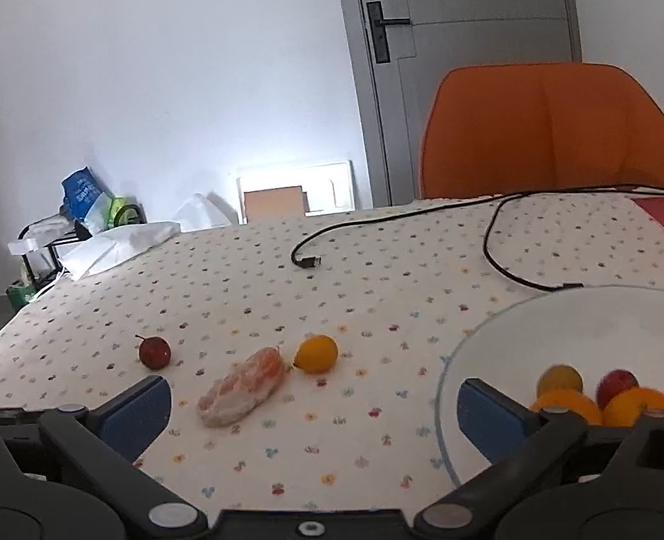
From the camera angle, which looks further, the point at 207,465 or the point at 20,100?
the point at 20,100

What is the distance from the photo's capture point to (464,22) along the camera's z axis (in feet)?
4.869

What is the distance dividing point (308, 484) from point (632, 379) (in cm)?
17.7

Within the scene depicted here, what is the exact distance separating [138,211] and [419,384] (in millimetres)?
1903

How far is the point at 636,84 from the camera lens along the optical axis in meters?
0.645

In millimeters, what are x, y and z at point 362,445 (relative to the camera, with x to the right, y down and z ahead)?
(17, 93, 237)

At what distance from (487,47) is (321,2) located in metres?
0.630

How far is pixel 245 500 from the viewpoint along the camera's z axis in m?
0.211

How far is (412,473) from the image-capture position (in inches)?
8.42

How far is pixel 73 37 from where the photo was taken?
63.95 inches

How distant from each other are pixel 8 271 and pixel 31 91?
1.055 metres

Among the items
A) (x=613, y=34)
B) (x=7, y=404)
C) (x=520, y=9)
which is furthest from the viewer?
(x=520, y=9)

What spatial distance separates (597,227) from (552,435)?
43.1cm

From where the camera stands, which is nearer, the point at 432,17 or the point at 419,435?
the point at 419,435

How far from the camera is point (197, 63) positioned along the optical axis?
1.658m

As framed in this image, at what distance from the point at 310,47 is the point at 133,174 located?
93.0cm

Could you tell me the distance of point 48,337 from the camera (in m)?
0.398

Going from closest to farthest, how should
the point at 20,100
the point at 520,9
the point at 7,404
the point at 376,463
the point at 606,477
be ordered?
the point at 606,477
the point at 376,463
the point at 7,404
the point at 520,9
the point at 20,100

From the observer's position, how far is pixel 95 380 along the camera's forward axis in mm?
323

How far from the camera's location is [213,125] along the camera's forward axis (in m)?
1.767

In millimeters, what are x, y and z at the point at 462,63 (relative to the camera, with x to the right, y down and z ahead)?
(484, -754, 1553)

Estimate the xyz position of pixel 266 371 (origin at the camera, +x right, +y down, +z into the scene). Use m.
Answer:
(-0.040, 0.063, 0.283)

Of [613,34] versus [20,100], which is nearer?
[613,34]
